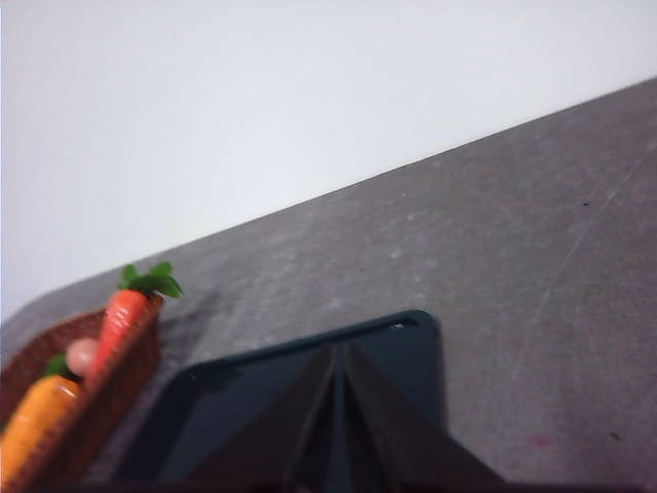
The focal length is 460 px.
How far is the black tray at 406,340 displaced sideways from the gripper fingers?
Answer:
Right by 2.1 inches.
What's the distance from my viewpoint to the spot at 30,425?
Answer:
Around 15.8 inches.
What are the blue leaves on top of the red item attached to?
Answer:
The leaves are green, not blue; they're on the red item.
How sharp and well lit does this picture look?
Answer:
It is rather soft and grainy, with a dim surface and a bright, pale background.
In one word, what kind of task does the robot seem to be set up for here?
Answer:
Pick-and-place
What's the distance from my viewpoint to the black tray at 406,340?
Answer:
Around 14.4 inches.
